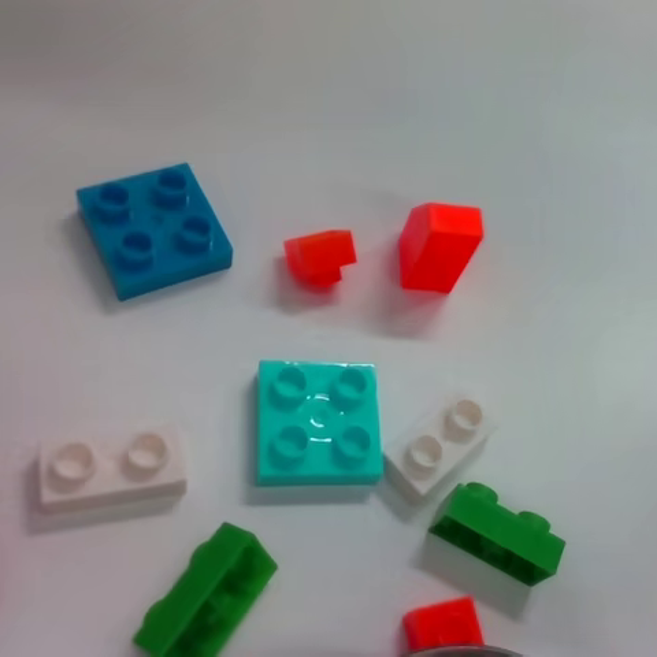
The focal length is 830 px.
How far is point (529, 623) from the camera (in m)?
0.21
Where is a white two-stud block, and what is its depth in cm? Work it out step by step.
Position in the image: (86, 472)
Edge pixels: (106, 443), (115, 504)
Size in the image = sqrt((115 - 106)**2 + (504 - 443)**2) = 62 px
Real size ~ 1.4 cm
Depth = focal length * real size / size in the image = 830 * 1.4 / 62 = 18.7 cm
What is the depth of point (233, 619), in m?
0.19
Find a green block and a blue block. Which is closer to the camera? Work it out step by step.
Green block: at (193, 622), depth ~ 18.0 cm
Blue block: at (156, 232), depth ~ 22.6 cm
Depths: 18.0 < 22.6
Answer: green block
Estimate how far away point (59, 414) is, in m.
0.20
